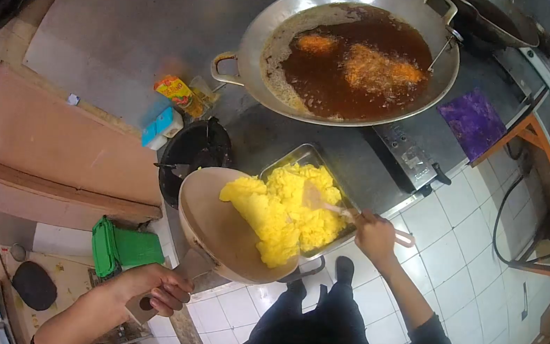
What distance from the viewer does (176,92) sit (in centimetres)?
72.2

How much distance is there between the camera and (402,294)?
1.009ft

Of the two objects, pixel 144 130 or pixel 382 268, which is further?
pixel 144 130

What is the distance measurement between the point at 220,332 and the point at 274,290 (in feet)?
2.236

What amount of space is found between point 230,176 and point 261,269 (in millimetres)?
253

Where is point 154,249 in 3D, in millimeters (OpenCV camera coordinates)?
(-1027, 643, 1522)

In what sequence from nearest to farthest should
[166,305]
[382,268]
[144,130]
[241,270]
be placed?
[166,305]
[382,268]
[241,270]
[144,130]

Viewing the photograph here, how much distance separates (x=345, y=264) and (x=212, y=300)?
3.661 feet

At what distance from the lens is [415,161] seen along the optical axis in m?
0.489

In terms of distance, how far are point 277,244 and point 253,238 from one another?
6.5 centimetres

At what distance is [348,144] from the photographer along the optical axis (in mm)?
633

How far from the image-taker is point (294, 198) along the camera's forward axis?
611mm

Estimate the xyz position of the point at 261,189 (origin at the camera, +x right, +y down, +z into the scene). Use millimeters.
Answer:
(-34, 45, 564)

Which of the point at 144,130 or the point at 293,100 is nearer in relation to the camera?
the point at 293,100

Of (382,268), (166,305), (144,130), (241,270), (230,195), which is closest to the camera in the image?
(166,305)

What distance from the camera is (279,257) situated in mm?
511

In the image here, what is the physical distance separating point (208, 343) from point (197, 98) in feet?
6.410

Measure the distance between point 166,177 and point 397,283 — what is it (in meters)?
0.741

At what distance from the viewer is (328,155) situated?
0.653m

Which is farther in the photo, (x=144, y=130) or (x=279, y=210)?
(x=144, y=130)

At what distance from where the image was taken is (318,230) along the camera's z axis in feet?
1.852

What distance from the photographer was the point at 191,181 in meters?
0.548

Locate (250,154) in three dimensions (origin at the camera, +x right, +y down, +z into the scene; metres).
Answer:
(-0.087, -0.062, 0.771)
